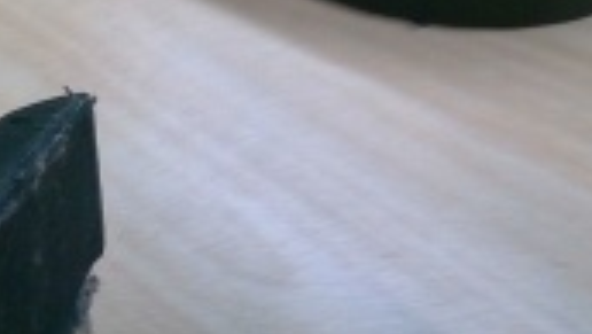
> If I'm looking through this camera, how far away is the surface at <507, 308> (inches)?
5.0 in
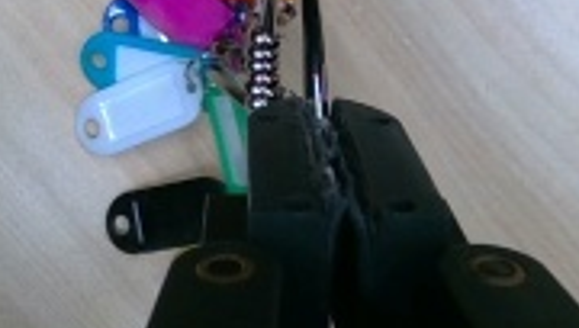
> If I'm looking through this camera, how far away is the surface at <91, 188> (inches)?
9.5 in
